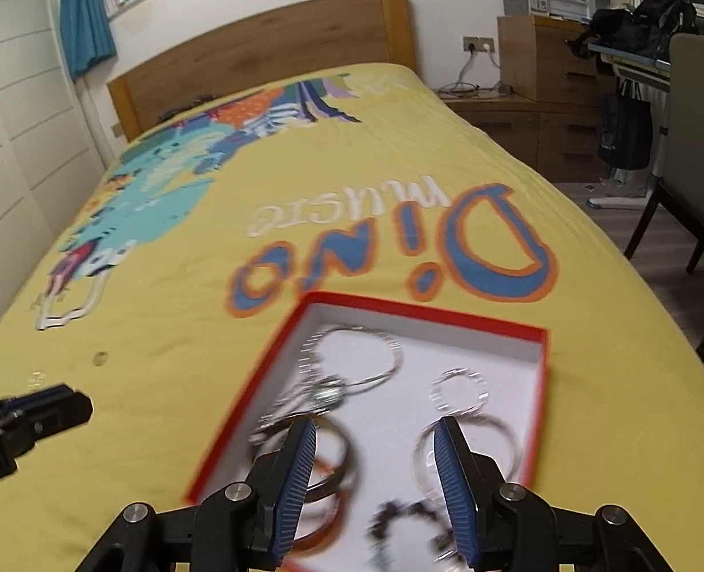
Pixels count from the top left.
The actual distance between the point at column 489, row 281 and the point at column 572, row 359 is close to 10.8 centimetres.
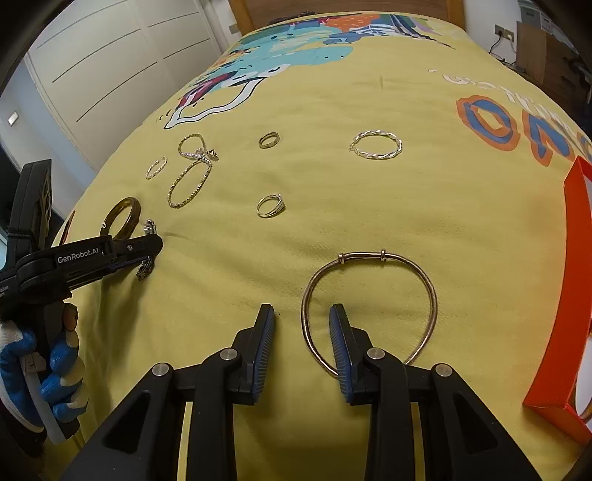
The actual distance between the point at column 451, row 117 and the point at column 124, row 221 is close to 37.3 centimetres.
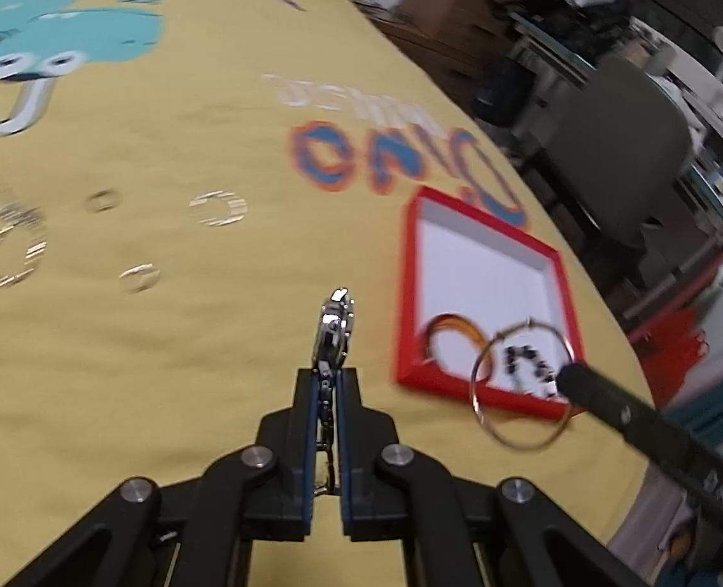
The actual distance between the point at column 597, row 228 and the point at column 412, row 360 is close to 95.8 centimetres.
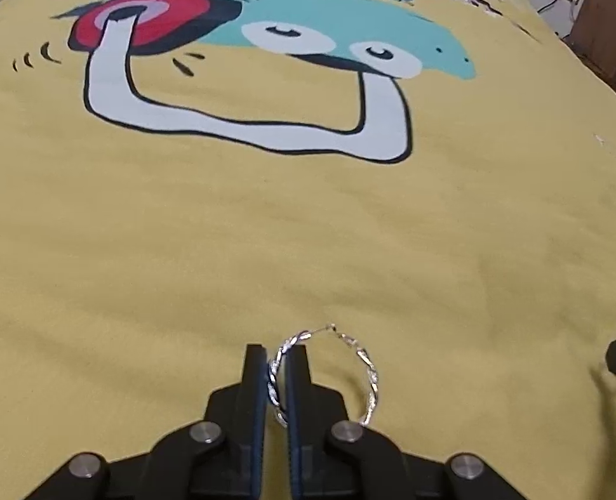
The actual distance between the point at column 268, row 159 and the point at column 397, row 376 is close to 12.9 centimetres.
